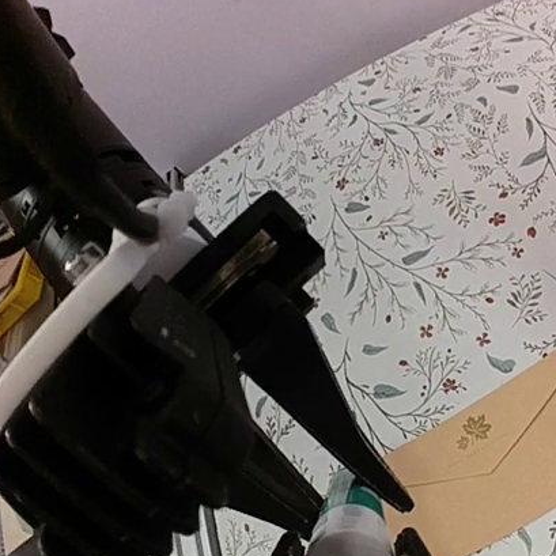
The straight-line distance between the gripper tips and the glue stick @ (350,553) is 0.3 centimetres.
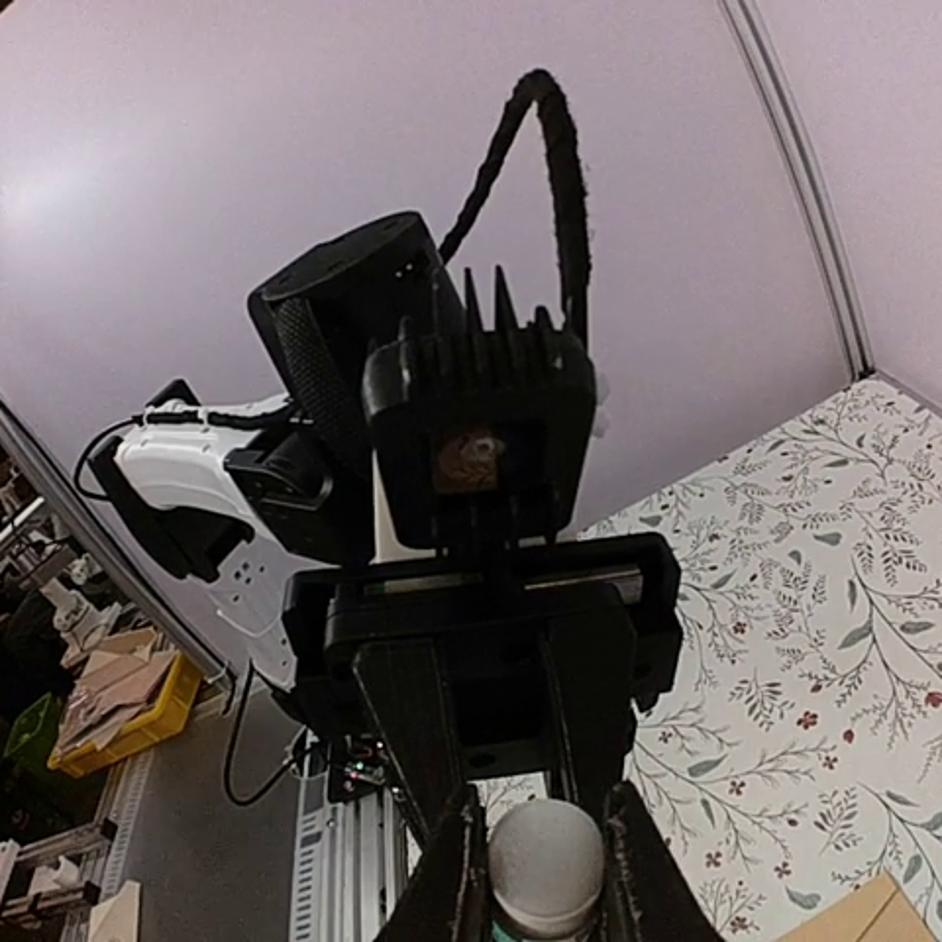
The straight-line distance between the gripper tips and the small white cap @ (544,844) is 0.6 centimetres.
